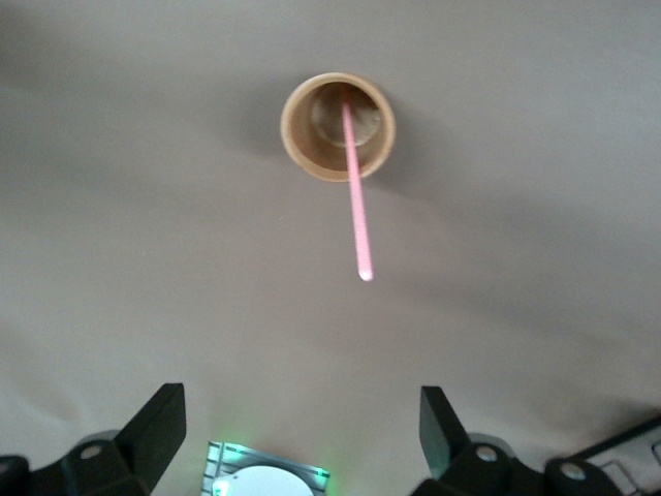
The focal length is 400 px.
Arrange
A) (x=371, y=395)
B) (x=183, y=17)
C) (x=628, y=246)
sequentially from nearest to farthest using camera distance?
(x=183, y=17), (x=628, y=246), (x=371, y=395)

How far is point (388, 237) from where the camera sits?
457 mm

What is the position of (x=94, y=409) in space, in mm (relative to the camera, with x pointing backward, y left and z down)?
(-620, 374, 251)

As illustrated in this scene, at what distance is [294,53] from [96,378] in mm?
539

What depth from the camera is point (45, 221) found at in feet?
1.619

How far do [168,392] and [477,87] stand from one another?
378mm

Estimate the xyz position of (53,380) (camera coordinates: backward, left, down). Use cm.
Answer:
(-60.4, 42.7, 20.0)

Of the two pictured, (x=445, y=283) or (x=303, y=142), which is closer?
(x=303, y=142)

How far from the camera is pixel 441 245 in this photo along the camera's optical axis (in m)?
0.455

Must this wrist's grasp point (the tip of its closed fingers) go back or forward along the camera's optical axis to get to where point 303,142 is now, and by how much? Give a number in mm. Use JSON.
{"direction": "forward", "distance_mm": 170}

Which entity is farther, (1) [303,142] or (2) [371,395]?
(2) [371,395]

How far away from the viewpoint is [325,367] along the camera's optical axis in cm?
54.1

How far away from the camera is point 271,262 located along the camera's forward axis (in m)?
0.486

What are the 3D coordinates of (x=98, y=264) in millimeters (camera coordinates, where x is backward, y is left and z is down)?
(-511, 302, 19)

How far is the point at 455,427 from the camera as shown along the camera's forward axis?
118 millimetres

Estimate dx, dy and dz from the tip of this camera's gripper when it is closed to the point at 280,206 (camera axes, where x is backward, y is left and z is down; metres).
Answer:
(-0.291, 0.049, -0.109)

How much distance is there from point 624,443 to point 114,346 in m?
0.714

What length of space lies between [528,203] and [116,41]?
459 mm

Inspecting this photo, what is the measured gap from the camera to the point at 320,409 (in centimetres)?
57.2

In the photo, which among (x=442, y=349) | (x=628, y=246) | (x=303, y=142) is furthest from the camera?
(x=442, y=349)

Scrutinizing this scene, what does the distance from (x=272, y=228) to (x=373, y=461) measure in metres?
0.395

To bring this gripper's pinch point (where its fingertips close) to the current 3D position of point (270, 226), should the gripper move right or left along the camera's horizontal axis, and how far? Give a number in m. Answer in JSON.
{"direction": "left", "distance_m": 0.063}

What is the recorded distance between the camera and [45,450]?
2.200 ft

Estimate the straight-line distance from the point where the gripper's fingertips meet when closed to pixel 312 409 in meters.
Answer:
0.445

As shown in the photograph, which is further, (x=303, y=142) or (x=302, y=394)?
(x=302, y=394)

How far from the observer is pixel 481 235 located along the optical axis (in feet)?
1.459

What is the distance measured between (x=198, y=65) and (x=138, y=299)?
0.306 metres
